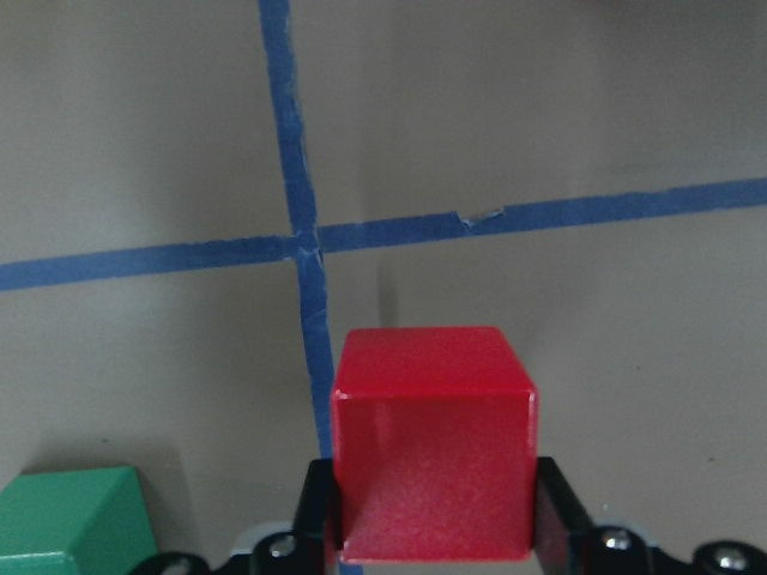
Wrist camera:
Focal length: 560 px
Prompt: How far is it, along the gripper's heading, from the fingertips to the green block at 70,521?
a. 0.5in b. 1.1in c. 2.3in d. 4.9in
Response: b.

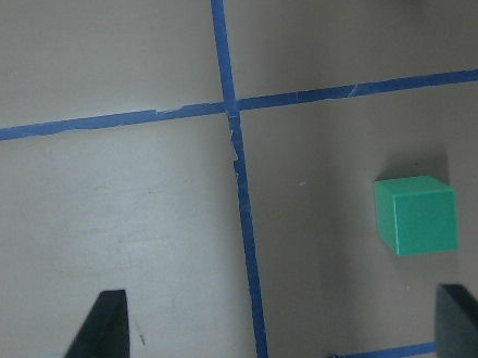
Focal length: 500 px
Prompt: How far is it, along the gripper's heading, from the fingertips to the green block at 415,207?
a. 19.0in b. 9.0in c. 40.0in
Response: b.

